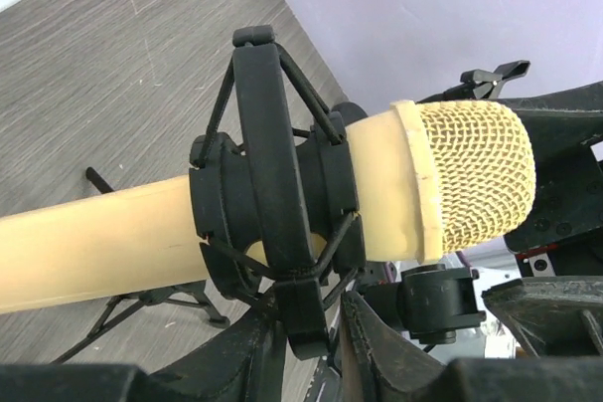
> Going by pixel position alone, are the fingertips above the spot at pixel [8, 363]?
Yes.
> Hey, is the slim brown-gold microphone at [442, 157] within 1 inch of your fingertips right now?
No.
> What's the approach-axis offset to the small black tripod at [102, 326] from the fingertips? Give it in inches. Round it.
3
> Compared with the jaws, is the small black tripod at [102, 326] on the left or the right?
left
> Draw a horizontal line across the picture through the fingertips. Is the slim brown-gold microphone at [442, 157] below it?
No.
